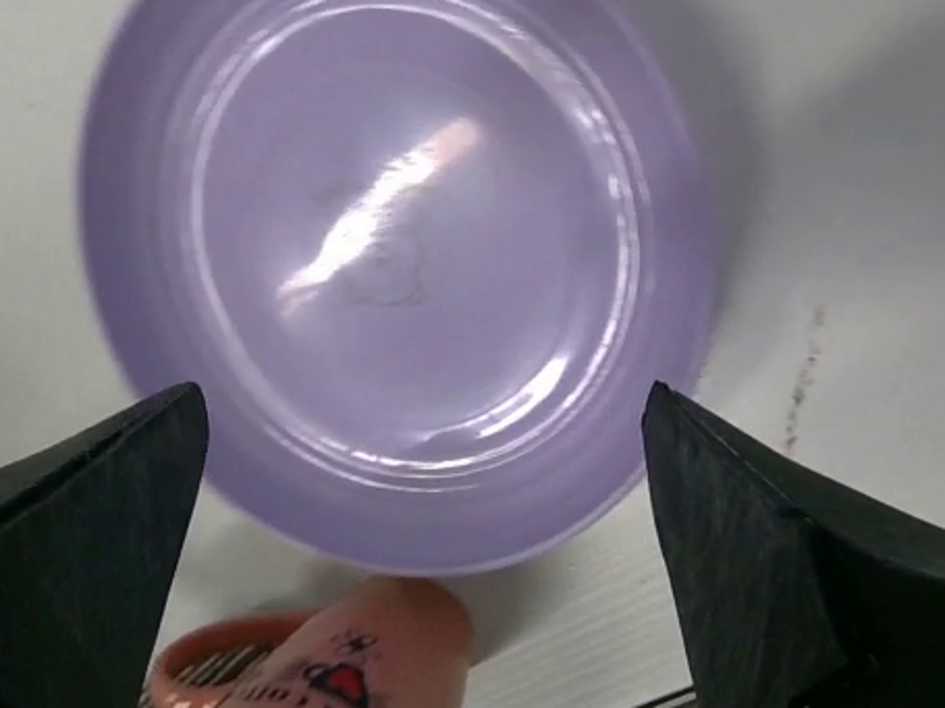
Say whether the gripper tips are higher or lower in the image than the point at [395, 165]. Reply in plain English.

The gripper tips are lower in the image.

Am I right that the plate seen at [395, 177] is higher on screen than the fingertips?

Yes.

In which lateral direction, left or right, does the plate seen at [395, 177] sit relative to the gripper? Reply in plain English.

To grasp the plate, the jaws have to slide left.

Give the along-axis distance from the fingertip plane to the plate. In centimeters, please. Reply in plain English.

The forward offset of the plate from the gripper's fingertips along the approach axis is 10.6 cm.

